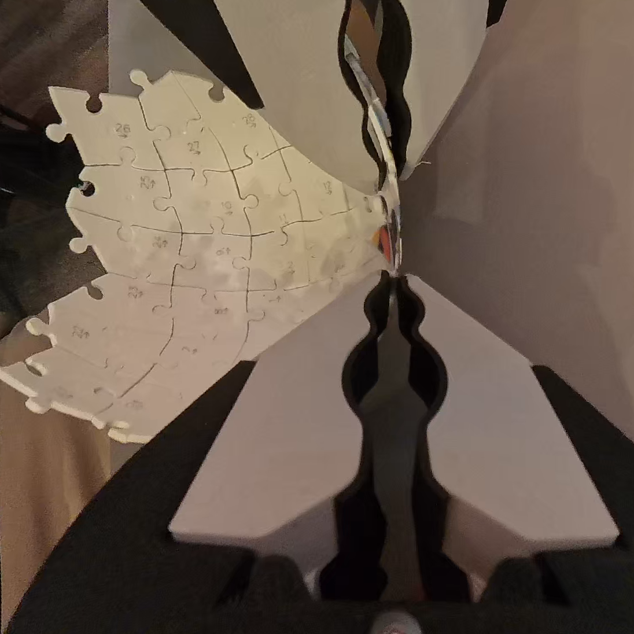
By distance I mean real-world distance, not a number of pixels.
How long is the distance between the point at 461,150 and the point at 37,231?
1853mm

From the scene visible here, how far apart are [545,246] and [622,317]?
0.112 feet

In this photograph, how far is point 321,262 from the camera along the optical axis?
0.186 metres

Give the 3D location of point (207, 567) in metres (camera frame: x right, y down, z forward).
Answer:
(-0.013, 0.032, 0.063)

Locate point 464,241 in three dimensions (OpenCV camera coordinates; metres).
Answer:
(0.056, -0.028, 0.164)

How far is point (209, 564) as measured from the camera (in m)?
0.063

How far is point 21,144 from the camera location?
160.9cm

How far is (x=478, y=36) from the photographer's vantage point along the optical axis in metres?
0.113

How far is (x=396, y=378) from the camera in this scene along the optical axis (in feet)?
0.551

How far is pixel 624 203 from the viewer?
0.440 feet

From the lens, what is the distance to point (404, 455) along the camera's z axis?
0.160 m

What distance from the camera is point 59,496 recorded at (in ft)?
0.894

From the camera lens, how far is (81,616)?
0.060m

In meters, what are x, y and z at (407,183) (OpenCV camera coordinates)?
(0.038, -0.054, 0.184)
